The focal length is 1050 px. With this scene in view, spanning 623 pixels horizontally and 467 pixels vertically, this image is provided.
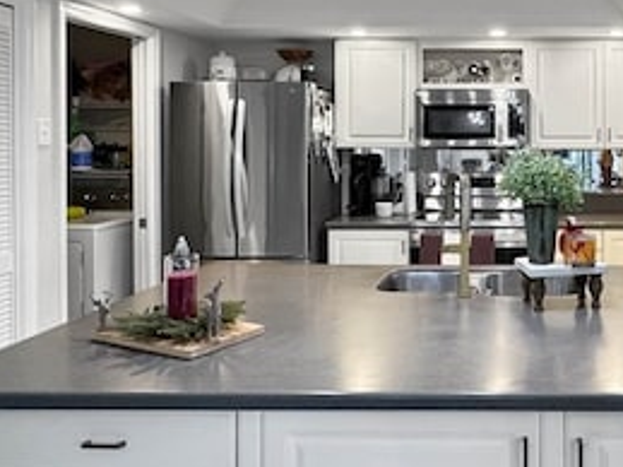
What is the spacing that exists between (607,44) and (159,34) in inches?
104

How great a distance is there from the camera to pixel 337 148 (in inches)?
262

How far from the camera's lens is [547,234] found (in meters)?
3.31

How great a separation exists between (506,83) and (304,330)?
3.99m

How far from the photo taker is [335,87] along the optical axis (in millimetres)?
6551

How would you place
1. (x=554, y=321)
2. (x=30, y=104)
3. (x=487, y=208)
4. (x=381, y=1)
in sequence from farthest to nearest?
(x=487, y=208), (x=381, y=1), (x=30, y=104), (x=554, y=321)

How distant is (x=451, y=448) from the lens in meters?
2.12

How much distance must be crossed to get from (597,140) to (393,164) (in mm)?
1395

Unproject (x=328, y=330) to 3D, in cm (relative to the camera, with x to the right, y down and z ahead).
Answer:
(5, 26, 281)

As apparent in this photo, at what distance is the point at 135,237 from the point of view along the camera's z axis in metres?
5.87

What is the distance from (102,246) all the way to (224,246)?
821 millimetres

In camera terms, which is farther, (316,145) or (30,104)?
(316,145)

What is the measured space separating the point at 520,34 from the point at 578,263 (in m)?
3.19

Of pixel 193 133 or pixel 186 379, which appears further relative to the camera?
pixel 193 133

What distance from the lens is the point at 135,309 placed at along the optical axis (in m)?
3.31

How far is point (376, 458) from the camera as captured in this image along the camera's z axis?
2141mm

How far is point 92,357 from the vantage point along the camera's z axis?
2.53 meters

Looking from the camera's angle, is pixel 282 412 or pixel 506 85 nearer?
pixel 282 412

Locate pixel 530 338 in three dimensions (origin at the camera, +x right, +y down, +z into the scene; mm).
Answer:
(563, 269, 2643)

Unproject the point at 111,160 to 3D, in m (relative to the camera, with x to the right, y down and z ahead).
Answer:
(-1.15, -0.43, 6.29)

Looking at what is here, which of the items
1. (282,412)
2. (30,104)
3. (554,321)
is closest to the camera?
(282,412)

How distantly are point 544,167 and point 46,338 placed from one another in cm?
160

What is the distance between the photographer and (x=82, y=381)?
228 cm
